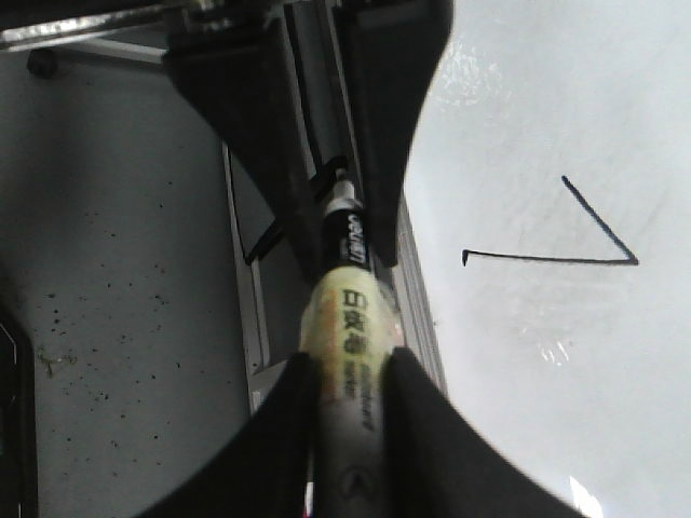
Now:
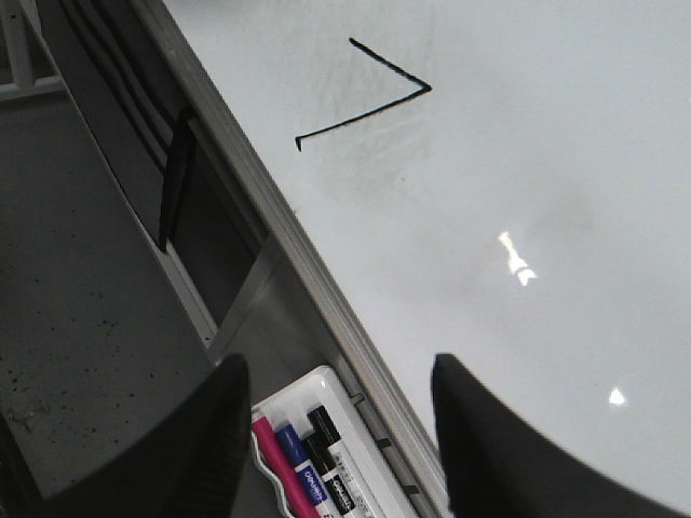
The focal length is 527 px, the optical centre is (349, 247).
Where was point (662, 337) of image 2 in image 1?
out of view
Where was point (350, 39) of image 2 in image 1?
[563, 177]
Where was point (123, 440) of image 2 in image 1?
[129, 418]
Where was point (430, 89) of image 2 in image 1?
[637, 263]
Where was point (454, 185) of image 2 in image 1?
[630, 376]
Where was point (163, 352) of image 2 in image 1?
[197, 346]
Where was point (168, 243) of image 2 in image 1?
[256, 261]
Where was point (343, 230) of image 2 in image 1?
[483, 366]
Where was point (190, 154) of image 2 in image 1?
[321, 196]
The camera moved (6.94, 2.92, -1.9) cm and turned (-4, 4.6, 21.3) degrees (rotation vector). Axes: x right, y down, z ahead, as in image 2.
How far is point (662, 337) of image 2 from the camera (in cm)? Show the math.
Same point in image 1: out of view, so can't triangulate
Estimated depth: about 25.5 cm
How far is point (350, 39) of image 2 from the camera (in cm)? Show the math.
Same point in image 1: (563, 177)
Lens distortion: small
Corrected for the turn = (563, 177) rotated by (4, -4.6, -21.3) degrees = (473, 77)
Shift in x = 473 - 350 = 123 px
Pixels from centre = 473 - 349 = 124 px
Depth = (focal length * move right - pixels from centre * move ahead) / shift = (527 * 6.94 - 124 * (-1.9)) / 123 = (3657.38 - (-235.6)) / 123 = 3892.98 / 123 = 31.7 cm
